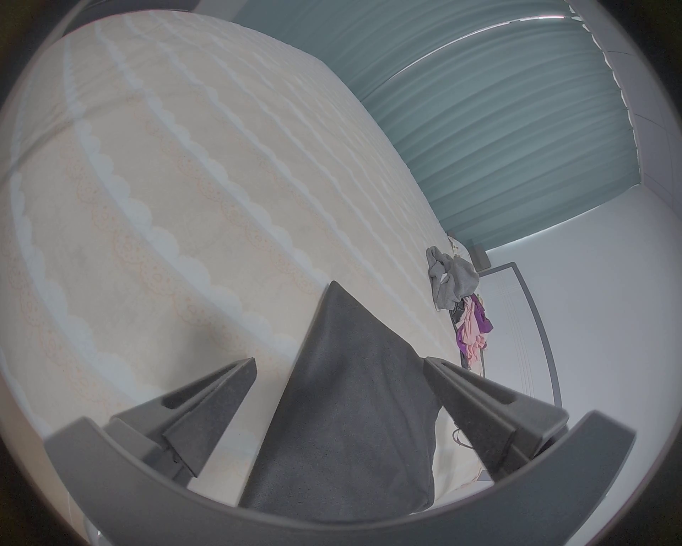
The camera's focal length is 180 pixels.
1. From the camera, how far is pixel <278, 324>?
13.7 centimetres
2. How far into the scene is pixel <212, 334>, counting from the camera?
9.9 centimetres
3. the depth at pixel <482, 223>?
137.4 centimetres
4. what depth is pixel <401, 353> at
22.4 centimetres
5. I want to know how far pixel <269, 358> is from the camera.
12.2 centimetres
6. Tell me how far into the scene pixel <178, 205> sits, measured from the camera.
10.1 centimetres
